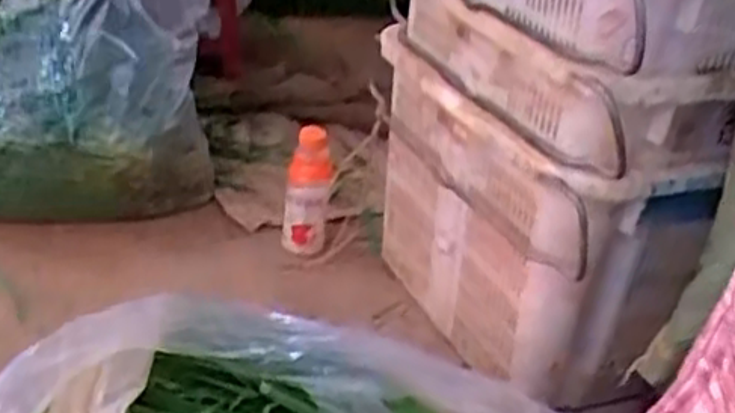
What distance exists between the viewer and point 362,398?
880 millimetres

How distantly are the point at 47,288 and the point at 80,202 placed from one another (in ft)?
0.439

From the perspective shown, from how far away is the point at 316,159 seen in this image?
1.308m

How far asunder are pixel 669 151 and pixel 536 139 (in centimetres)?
13.1

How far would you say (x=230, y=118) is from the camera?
5.462 feet

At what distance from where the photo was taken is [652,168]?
3.115 feet

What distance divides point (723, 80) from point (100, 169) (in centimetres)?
80.3

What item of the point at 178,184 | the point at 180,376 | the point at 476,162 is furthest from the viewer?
the point at 178,184

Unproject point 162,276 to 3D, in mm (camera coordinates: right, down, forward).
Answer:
(-293, 100, 1339)

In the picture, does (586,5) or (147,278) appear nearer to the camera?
(586,5)

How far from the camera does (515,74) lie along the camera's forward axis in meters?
1.035

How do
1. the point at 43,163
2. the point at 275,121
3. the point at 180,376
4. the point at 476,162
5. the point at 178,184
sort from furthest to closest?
the point at 275,121, the point at 178,184, the point at 43,163, the point at 476,162, the point at 180,376

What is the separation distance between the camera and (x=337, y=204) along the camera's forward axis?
1.431 metres

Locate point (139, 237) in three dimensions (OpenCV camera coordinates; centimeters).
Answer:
(-33.5, 4.6, 137.3)

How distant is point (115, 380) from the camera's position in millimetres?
782

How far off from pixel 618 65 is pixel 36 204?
81.5cm

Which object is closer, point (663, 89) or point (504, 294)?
point (663, 89)

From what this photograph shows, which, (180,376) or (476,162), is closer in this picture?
(180,376)

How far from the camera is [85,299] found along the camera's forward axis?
126.5cm

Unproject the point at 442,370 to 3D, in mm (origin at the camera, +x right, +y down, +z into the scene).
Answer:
(72, 157, 918)

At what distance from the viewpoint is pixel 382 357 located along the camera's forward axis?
0.904 meters

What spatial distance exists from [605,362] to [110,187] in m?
0.705

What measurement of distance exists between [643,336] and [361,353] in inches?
16.32
